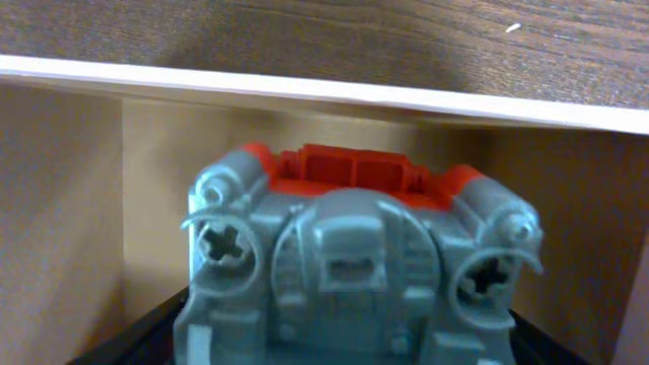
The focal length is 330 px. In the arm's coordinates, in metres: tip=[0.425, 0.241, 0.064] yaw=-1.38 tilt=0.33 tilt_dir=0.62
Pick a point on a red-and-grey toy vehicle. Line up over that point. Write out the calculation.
Red-and-grey toy vehicle: pixel (361, 252)
Spot straight below the gripper: (320, 302)
Error right in the picture ≈ 0.012 m
Error up in the picture ≈ 0.025 m
Picture right, in the arm's axes = (cos(yaw), sin(yaw)) = (cos(-1.38), sin(-1.38)) = (0.190, -0.982)
Picture up, in the arm's axes = (-sin(yaw), cos(yaw)) = (0.982, 0.190)
Move = error right × picture right + error up × picture up = 0.012 × (0.190, -0.982) + 0.025 × (0.982, 0.190) = (0.027, -0.007) m
Target = tip + move = (0.425, 0.241) + (0.027, -0.007) = (0.452, 0.234) m
Length of the move = √(0.027² + (-0.007)²) = 0.028 m
Already lined up (within 0.02 m)? 0.028 ≥ 0.02, so no
